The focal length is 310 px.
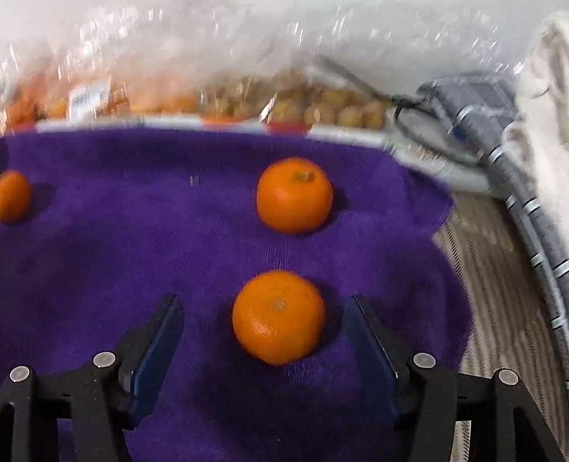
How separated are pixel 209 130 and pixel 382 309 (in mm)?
144

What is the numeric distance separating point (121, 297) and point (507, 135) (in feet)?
0.84

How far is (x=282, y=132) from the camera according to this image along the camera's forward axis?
18.4cm

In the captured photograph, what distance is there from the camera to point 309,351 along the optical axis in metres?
0.12

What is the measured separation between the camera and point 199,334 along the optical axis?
0.13m

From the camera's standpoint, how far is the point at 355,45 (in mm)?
195

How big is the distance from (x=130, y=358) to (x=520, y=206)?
0.693 feet

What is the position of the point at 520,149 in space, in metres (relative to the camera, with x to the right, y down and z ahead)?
(0.156, -0.051, 0.152)

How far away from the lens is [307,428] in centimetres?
10.8

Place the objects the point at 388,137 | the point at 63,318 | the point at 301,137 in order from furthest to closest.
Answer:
the point at 388,137 > the point at 301,137 > the point at 63,318

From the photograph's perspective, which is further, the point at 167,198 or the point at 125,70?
the point at 125,70

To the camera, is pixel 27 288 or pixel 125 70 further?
pixel 125 70

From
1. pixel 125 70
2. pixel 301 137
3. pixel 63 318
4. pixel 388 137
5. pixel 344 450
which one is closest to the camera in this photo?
pixel 344 450

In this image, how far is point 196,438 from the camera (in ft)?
0.34

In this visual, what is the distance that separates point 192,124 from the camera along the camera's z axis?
0.19 metres

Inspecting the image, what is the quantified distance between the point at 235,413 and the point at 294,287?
2.37 inches

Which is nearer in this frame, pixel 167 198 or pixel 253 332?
pixel 253 332

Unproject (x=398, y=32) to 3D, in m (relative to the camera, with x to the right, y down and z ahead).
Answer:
(0.086, -0.143, 0.179)

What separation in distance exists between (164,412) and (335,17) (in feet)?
0.86

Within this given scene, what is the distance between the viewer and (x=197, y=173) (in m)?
0.20

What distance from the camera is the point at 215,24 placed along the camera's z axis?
0.22 m

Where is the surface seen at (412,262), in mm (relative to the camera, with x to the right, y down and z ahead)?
(57, 14, 128)

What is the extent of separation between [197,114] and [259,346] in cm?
18.9
